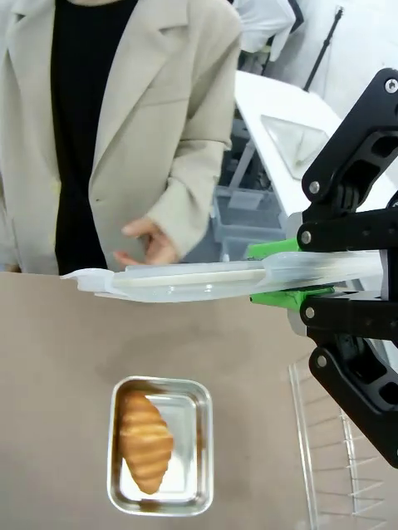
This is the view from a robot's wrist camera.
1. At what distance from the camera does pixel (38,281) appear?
18.7 in
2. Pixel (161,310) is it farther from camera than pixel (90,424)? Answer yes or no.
Yes
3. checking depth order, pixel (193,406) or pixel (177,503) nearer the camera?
Pixel (177,503)
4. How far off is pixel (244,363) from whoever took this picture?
18.3 in
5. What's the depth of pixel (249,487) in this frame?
13.6 in
